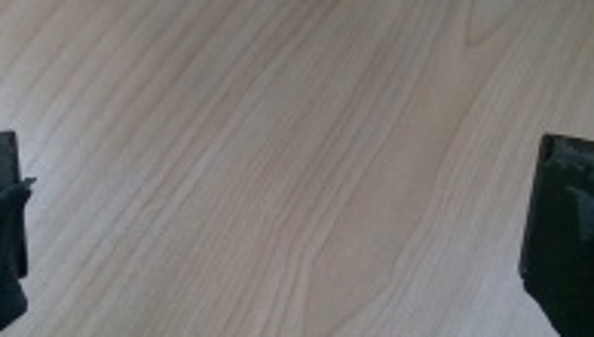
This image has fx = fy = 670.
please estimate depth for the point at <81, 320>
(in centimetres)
approximately 16.7 cm
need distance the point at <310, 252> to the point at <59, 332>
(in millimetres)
approximately 74 mm
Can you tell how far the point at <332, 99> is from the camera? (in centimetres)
approximately 22.1 cm
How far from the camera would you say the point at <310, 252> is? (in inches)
approximately 7.8 in
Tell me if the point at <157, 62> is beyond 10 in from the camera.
no
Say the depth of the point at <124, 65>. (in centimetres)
approximately 19.8 cm
